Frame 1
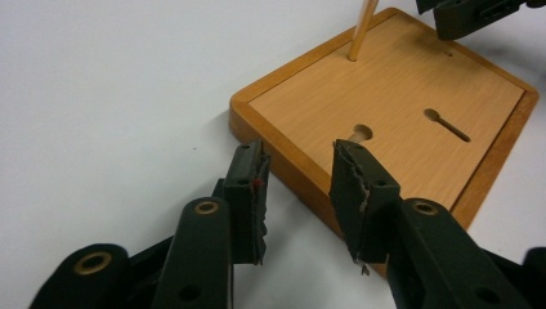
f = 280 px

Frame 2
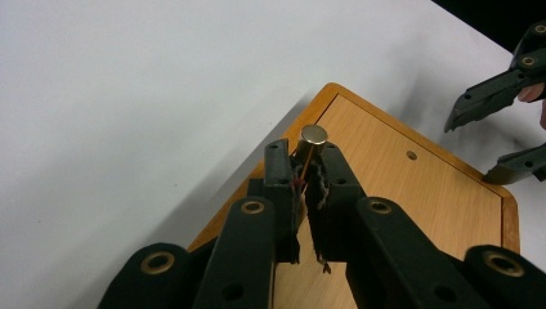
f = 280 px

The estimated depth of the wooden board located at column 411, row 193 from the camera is 12.4 cm.
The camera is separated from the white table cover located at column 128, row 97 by 13.4 cm.
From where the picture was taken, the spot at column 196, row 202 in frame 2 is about 11.8 cm away.
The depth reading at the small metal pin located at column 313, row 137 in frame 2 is 8.3 cm.
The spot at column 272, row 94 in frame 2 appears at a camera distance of 16.9 cm.
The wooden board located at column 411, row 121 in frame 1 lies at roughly 14.8 cm from the camera.
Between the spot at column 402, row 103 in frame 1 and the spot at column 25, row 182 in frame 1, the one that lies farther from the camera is the spot at column 402, row 103 in frame 1.
